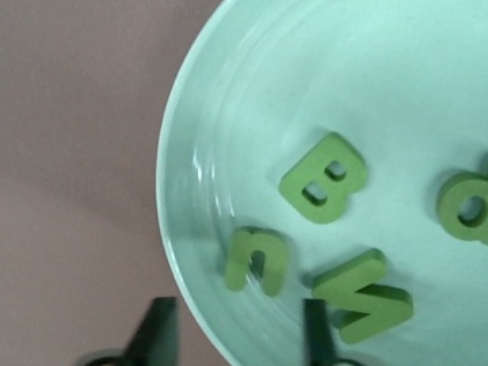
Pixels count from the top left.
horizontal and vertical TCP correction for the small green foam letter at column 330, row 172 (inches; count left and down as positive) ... [-1.3, -2.0]
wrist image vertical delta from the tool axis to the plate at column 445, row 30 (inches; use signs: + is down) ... -4.0
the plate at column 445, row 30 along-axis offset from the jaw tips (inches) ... 1.0
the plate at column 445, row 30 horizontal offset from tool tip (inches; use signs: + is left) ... -2.8
